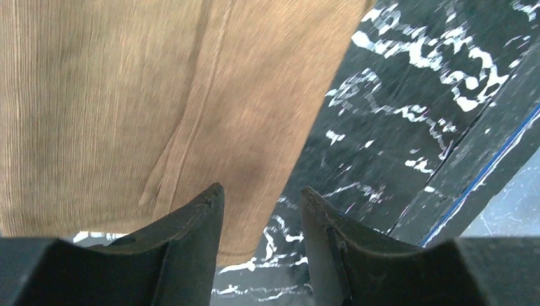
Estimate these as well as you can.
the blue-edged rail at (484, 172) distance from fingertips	28 centimeters
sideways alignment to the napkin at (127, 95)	7 centimeters left
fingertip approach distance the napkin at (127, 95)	3 centimeters
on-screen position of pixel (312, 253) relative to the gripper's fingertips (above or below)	below
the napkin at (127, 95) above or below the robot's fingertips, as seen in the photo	above
